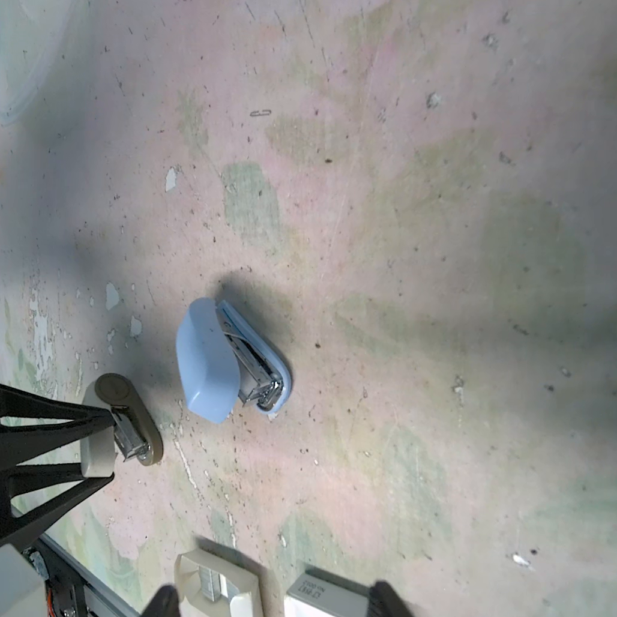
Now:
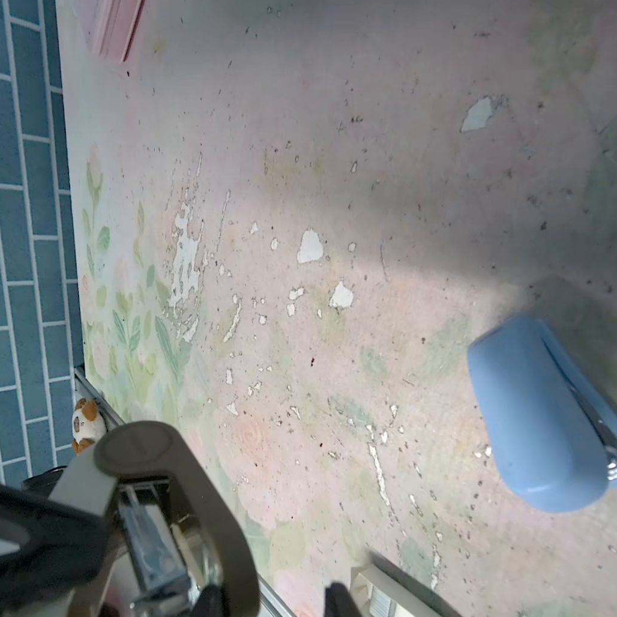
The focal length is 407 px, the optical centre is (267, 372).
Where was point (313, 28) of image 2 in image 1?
[84, 143]
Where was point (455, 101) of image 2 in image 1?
[159, 173]
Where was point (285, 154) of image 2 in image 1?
[86, 231]
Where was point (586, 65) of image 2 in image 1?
[205, 140]
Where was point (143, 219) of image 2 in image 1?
[9, 311]
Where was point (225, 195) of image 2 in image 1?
[58, 273]
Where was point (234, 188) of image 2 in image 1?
[62, 266]
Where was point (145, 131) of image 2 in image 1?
[1, 238]
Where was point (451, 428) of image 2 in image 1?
hidden
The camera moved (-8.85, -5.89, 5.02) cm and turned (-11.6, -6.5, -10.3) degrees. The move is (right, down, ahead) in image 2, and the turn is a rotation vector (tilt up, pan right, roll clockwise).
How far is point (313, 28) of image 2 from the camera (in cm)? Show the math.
Same point in image 1: (84, 143)
Lens distortion: small, but non-square pixels can throw off triangulation
Depth ≈ 21.1 cm
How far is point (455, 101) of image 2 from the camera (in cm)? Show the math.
Same point in image 1: (159, 173)
Lens distortion: small, but non-square pixels can throw off triangulation
Depth ≈ 16.4 cm
